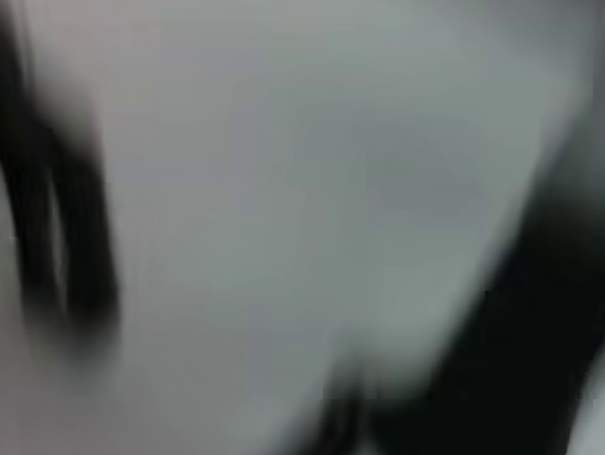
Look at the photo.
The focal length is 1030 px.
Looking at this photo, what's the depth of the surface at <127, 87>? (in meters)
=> 0.641 m
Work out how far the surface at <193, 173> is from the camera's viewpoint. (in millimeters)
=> 598 mm
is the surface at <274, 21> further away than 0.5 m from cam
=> yes
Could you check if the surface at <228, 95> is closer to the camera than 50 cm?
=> no
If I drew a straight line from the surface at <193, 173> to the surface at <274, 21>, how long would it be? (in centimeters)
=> 18.0 cm
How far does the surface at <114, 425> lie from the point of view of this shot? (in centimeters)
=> 46.4 cm
